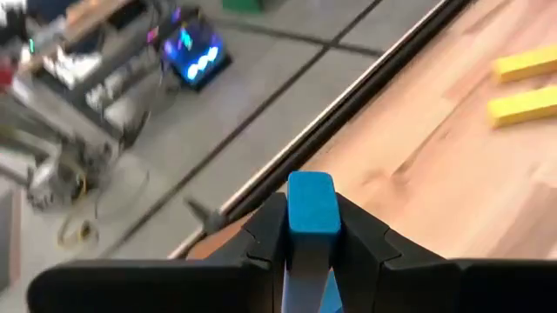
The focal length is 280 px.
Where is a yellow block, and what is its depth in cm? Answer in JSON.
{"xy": [519, 66], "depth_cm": 29.3}
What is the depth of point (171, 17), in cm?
222.9
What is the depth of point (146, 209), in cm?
185.0
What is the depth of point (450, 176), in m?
0.269
